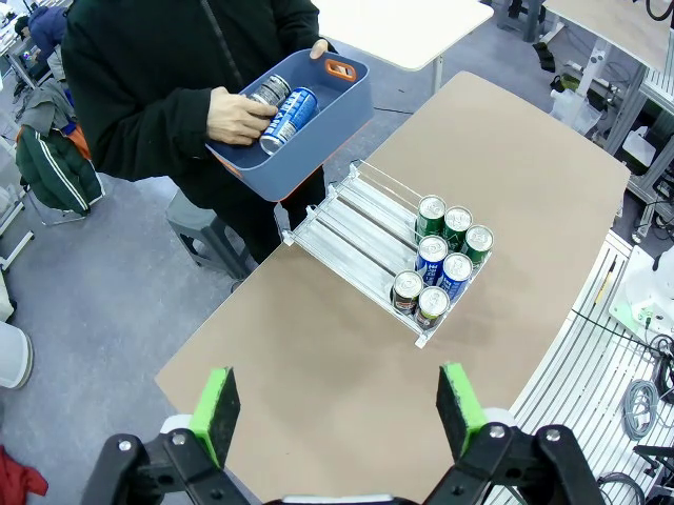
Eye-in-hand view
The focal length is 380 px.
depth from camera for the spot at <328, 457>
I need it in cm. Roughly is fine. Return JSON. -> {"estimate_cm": 64}
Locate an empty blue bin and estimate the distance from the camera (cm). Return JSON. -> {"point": null, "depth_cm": null}
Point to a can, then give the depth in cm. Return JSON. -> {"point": [276, 92], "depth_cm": 64}
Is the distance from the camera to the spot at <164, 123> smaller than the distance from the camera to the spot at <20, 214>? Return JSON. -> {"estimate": true}
